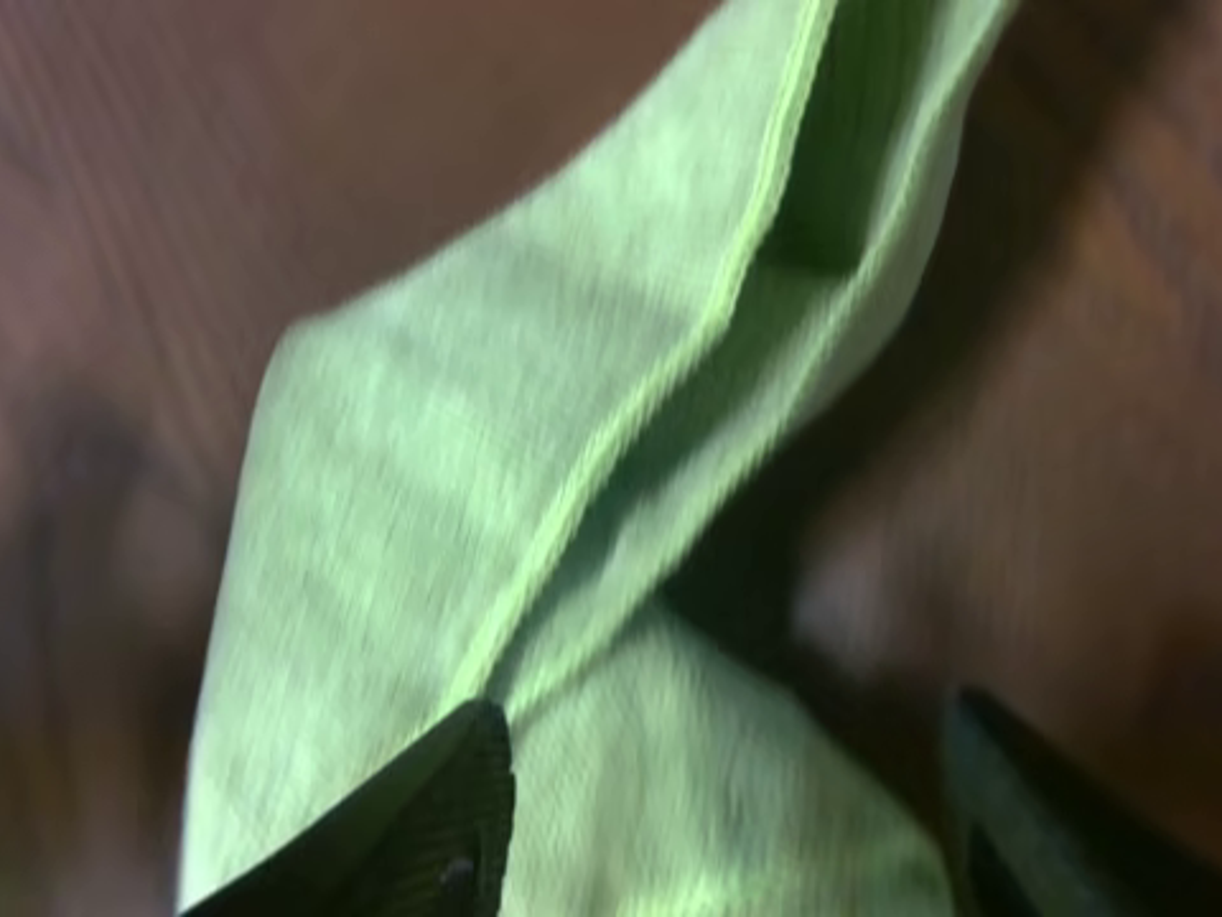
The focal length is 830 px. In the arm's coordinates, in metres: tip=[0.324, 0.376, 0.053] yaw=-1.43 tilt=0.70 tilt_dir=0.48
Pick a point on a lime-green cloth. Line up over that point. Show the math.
Lime-green cloth: pixel (523, 416)
Spot straight below the gripper: (785, 723)
Error right in the image ≈ -0.038 m
Error up in the image ≈ 0.050 m
Image right, in the arm's axes = (cos(yaw), sin(yaw)) = (cos(-1.43), sin(-1.43)) = (0.140, -0.990)
Image up, in the arm's axes = (-sin(yaw), cos(yaw)) = (0.990, 0.140)
Move = error right × image right + error up × image up = -0.038 × (0.140, -0.990) + 0.050 × (0.990, 0.140) = (0.044, 0.045) m
New position = tip + move = (0.324, 0.376) + (0.044, 0.045) = (0.368, 0.421) m
Distance to move = √(0.044² + 0.045²) = 0.063 m
Already lined up (within 0.02 m)? 0.063 ≥ 0.02, so no
